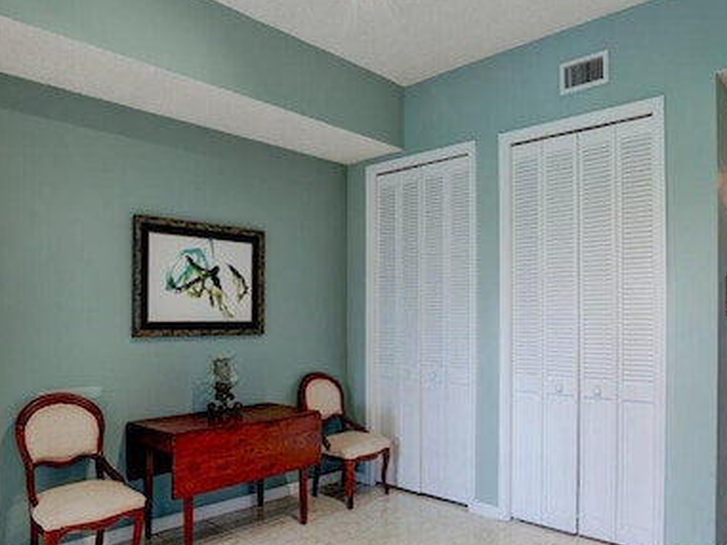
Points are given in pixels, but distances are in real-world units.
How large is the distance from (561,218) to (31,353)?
3.03 m

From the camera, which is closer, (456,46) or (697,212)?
(697,212)

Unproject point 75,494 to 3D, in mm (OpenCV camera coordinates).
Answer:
(-1403, 1091, 2894)

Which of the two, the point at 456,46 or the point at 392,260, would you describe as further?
the point at 392,260

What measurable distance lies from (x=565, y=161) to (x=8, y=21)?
9.29ft

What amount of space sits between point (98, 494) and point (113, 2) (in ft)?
7.66

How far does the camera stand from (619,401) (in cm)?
322

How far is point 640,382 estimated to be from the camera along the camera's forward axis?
3149mm

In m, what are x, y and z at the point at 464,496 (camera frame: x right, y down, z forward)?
(0.70, 1.53, 3.93)

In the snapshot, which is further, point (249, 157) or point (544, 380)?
point (249, 157)

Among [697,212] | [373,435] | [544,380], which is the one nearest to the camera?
[697,212]

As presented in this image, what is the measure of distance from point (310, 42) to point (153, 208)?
4.55 feet

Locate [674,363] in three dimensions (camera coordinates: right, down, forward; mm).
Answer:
(1635, 477, 3027)

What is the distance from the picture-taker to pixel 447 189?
4.15 m

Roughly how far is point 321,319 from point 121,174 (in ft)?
5.78

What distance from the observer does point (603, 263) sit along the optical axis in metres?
3.33

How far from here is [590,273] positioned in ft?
11.1

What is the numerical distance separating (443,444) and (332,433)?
93cm

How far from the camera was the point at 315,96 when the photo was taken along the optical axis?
12.5 ft

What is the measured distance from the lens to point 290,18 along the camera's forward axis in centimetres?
350

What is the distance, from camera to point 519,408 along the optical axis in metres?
3.66

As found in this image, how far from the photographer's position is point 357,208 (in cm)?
477

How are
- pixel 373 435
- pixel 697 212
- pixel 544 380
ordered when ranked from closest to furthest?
pixel 697 212
pixel 544 380
pixel 373 435
